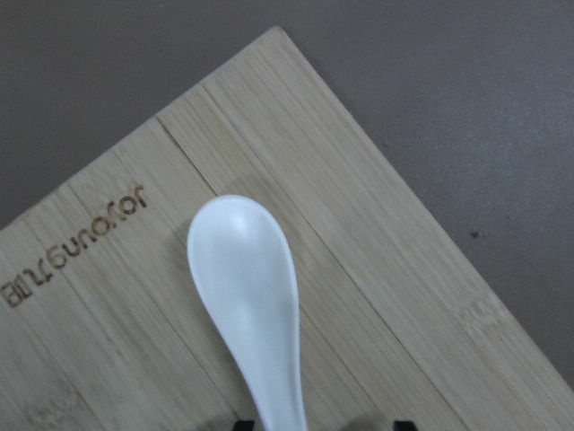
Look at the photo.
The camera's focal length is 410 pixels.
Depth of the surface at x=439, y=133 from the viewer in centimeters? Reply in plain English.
The distance between the lens and the surface at x=439, y=133 is 18.3 centimetres.
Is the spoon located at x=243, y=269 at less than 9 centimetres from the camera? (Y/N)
N
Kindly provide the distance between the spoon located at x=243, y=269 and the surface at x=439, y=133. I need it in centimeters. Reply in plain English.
Taking depth into account, the spoon located at x=243, y=269 and the surface at x=439, y=133 are 10.5 centimetres apart.
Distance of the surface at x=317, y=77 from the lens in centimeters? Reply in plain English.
The surface at x=317, y=77 is at a depth of 17.1 centimetres.
